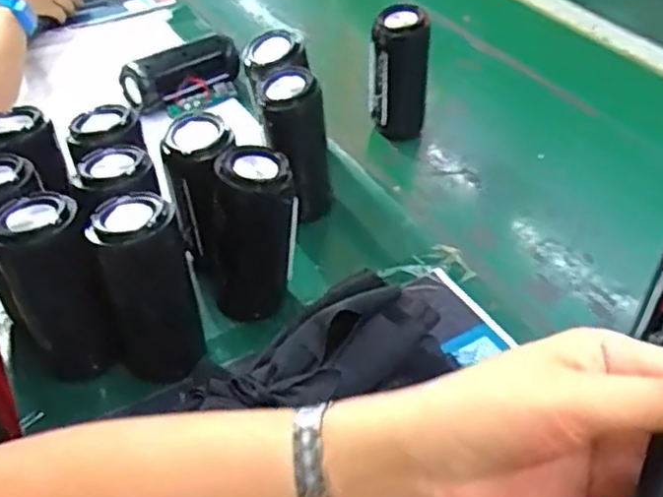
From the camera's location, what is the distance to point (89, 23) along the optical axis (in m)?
0.941

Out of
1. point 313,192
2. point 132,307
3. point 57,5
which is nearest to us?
point 132,307

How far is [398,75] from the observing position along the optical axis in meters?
0.750

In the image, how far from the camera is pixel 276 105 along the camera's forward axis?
2.008 feet

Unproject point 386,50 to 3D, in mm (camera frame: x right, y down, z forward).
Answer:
(57, -206, 733)

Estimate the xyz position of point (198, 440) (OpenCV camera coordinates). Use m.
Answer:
(-0.062, 0.089, 0.325)

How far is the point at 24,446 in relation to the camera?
1.059ft

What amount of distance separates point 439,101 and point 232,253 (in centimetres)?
59.2

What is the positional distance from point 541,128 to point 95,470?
32.48 inches

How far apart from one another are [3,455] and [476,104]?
2.791ft

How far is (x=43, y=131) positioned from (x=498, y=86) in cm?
66.7

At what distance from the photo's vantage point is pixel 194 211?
0.575 metres

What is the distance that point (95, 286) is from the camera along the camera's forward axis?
0.497 m

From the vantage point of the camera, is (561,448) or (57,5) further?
(57,5)

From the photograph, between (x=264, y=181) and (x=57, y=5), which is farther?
(x=57, y=5)

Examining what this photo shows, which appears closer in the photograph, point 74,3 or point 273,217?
point 273,217

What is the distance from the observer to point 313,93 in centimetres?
61.9

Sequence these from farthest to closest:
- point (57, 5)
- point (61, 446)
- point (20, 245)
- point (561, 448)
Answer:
point (57, 5), point (20, 245), point (61, 446), point (561, 448)

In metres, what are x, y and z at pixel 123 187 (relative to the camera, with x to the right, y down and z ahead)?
(-0.150, -0.044, 0.506)

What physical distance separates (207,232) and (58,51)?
0.459 metres

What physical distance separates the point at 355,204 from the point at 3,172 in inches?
12.73

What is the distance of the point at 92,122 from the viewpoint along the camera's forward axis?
55.9 centimetres

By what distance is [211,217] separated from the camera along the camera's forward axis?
0.560 meters
